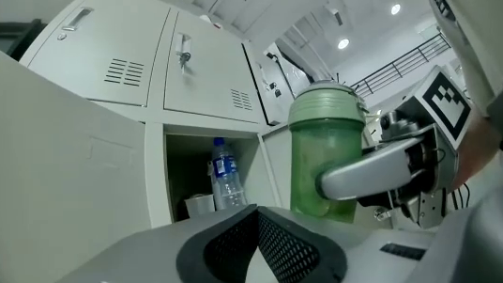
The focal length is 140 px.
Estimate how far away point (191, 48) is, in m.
0.340
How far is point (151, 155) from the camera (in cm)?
19.0
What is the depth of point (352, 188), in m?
0.089
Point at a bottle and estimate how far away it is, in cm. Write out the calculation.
Location: (223, 163)
Edges: (215, 175), (237, 169)
Apparent span = sqrt((237 - 215)^2 + (175 - 169)^2) = 23 px
Physical span ≈ 6.0 cm
Distance = focal length * physical span / apparent span = 140 * 6.0 / 23 = 36.5 cm
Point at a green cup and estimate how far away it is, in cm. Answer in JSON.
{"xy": [326, 114], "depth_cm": 11.5}
